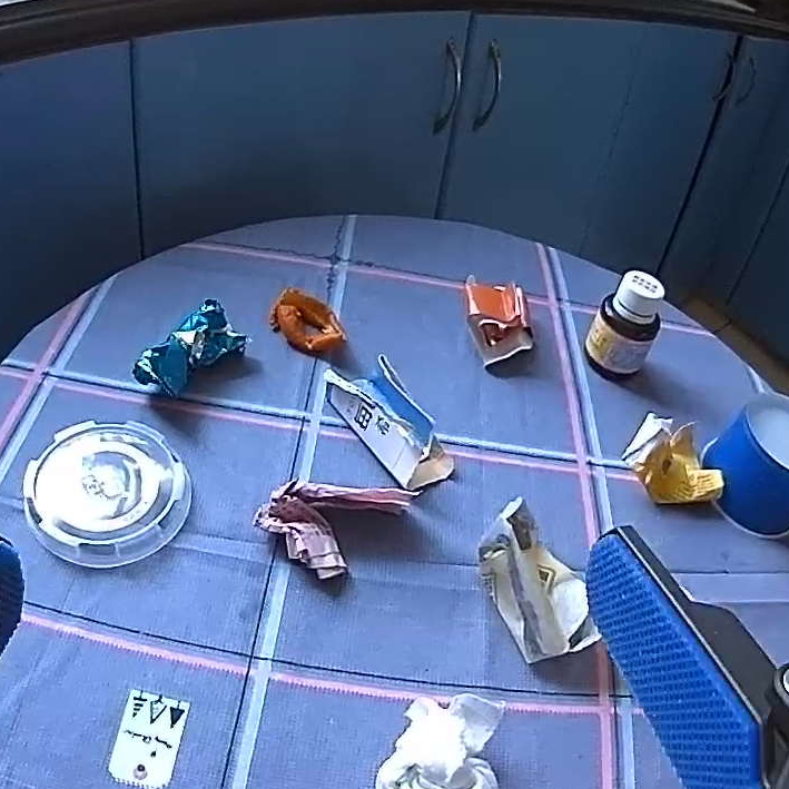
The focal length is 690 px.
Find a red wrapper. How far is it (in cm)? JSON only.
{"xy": [496, 319], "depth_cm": 42.9}
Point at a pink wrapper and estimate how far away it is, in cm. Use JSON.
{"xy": [316, 518], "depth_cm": 33.0}
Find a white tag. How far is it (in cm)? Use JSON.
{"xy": [149, 739], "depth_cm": 25.1}
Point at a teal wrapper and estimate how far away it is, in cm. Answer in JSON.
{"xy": [188, 351], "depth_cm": 38.8}
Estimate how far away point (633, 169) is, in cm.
101.7
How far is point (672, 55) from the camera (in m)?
0.888
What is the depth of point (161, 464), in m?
0.357
